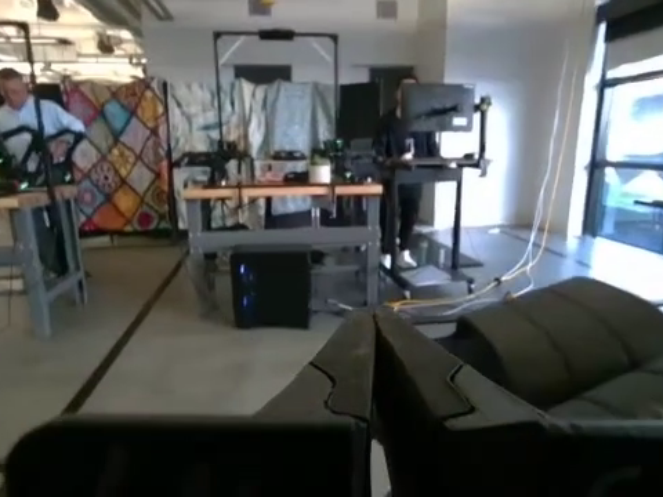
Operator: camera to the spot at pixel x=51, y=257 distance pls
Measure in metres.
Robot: Roughly 2.942 m.
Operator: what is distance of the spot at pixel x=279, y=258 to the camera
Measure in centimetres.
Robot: 262.6 cm, roughly.
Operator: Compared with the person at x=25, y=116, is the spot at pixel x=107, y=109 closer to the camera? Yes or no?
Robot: No
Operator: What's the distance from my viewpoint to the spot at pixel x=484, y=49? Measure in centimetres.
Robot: 465.2 cm.
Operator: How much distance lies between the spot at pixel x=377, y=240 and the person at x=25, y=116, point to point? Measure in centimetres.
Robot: I get 239.5 cm.
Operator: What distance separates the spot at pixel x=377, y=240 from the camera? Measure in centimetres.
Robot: Around 304.3 cm.
